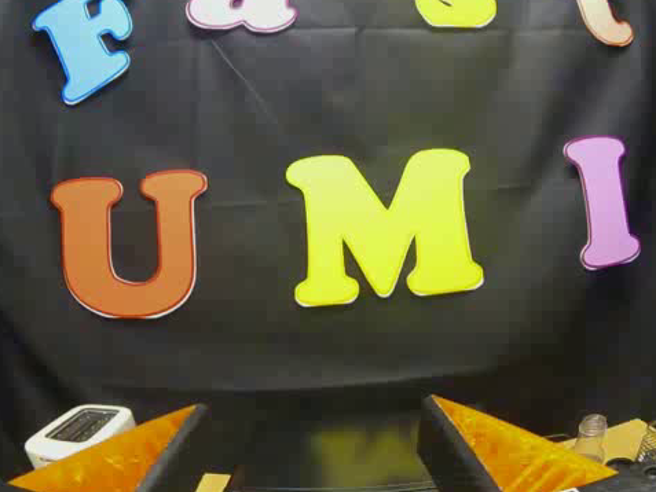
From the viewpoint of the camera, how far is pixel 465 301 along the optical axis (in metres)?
0.75

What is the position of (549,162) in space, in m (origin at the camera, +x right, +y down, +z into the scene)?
(0.429, -0.175, 0.757)

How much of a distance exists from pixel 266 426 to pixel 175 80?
68.9cm

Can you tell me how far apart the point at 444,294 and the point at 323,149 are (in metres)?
0.36

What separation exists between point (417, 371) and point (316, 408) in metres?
0.19

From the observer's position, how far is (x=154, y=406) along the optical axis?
716mm

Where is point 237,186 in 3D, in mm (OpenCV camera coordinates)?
(-158, -117, 746)

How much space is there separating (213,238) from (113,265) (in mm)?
199

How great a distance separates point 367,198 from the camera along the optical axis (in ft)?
2.46

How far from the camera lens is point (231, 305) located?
2.402ft

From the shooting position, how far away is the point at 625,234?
741mm

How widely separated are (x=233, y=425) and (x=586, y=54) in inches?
44.05

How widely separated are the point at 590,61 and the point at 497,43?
23.2 centimetres

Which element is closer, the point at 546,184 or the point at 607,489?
the point at 607,489

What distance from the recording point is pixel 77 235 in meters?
0.71

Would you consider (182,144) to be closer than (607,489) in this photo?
No

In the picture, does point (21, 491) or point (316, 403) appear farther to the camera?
point (316, 403)

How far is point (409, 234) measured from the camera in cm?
75.3

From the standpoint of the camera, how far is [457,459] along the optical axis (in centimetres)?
10.6

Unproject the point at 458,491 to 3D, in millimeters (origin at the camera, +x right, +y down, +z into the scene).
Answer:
(36, 78, 101)

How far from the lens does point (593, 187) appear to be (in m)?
0.74
